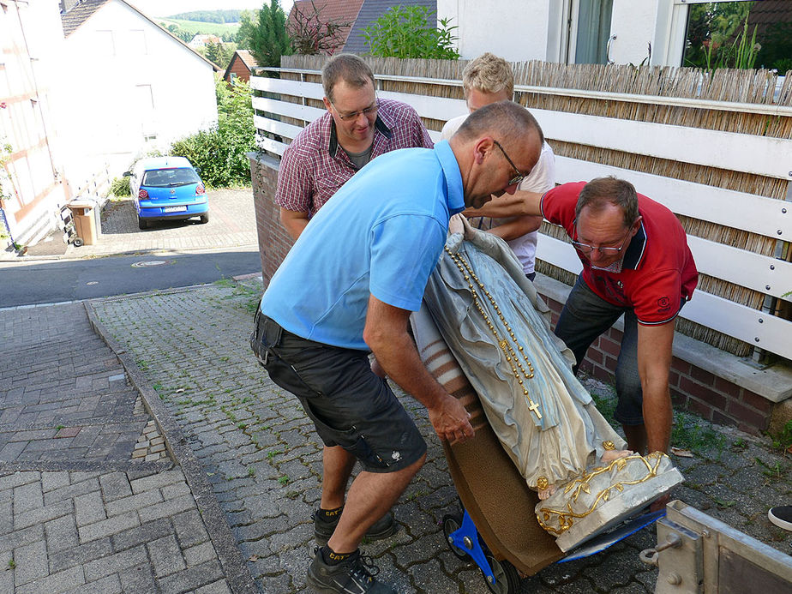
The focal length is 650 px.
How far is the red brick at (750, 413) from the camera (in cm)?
378.9
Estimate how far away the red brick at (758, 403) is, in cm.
370.1
